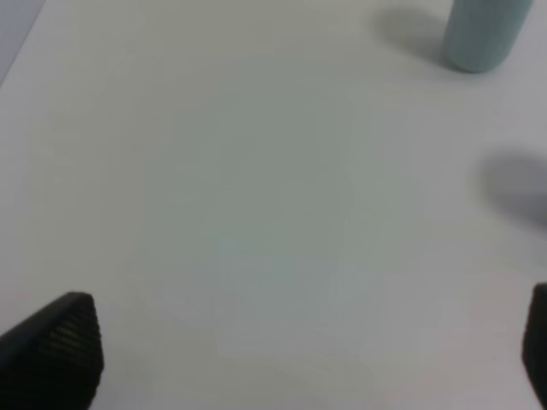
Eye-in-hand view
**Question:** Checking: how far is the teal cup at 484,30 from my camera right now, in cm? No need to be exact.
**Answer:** 41 centimeters from the camera.

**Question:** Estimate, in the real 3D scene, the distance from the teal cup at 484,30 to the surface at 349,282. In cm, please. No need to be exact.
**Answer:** About 23 centimeters apart.

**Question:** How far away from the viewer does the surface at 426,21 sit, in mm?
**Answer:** The depth is 488 millimeters.

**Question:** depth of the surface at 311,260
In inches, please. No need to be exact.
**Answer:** I'd say 14 inches.

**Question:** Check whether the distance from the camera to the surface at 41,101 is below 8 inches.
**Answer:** no

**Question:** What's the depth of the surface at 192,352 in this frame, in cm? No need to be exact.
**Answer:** Somewhere near 31 centimeters.

